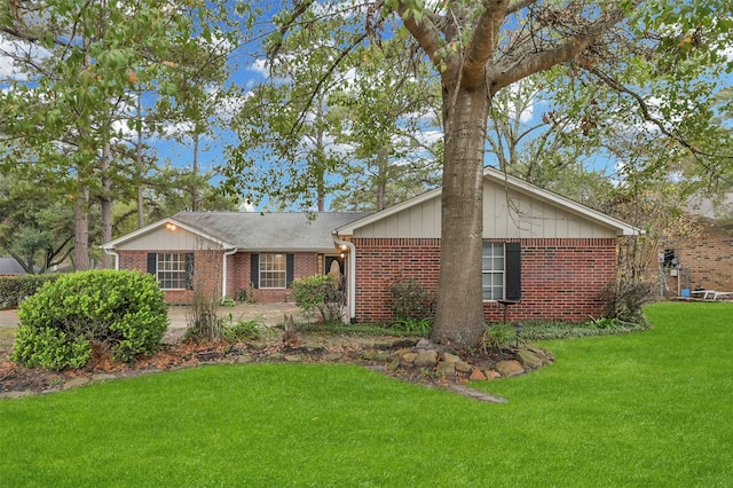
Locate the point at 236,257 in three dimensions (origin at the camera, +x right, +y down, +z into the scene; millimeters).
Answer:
(-5102, 517, 18047)

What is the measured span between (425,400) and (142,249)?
15206mm

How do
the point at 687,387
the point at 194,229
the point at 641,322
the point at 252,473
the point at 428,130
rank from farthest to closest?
the point at 428,130, the point at 194,229, the point at 641,322, the point at 687,387, the point at 252,473

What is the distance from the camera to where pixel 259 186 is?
1121cm

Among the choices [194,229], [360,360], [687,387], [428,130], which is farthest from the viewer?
[428,130]

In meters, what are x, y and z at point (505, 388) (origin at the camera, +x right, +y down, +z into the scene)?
(1.68, 1.75, 5.55)

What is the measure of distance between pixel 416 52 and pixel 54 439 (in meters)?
7.36

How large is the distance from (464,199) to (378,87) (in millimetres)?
4436

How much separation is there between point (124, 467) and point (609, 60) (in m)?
9.76

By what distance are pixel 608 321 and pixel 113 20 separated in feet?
34.6

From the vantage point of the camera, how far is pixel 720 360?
275 inches

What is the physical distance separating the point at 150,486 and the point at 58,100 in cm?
349

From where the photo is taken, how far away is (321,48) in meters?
8.98

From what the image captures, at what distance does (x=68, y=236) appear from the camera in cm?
2922

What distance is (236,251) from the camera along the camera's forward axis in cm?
1741

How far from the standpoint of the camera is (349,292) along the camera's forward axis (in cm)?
1112

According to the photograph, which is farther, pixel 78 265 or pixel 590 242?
pixel 78 265

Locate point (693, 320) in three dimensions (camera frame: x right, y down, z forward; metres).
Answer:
(8.06, 1.88, 11.34)

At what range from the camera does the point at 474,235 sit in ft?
23.6

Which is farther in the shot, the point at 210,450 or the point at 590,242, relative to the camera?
the point at 590,242

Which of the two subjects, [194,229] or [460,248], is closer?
[460,248]

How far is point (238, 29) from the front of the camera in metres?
8.09

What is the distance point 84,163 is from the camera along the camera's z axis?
19.6 ft
